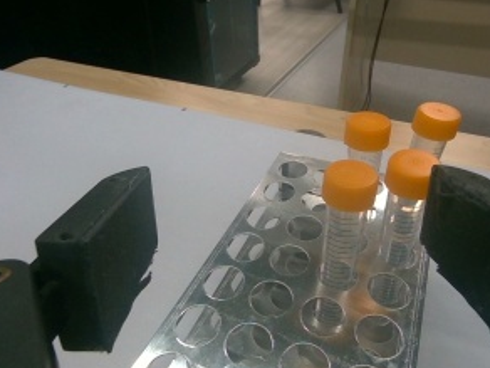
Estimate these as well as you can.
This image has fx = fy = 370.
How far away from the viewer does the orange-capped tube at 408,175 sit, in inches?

It's roughly 5.5 inches from the lens.

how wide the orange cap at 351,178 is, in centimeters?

Looks like 2.0 centimeters.

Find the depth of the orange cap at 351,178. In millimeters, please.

The orange cap at 351,178 sits about 137 millimeters away.

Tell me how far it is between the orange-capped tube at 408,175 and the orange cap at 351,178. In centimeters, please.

I get 2.3 centimeters.

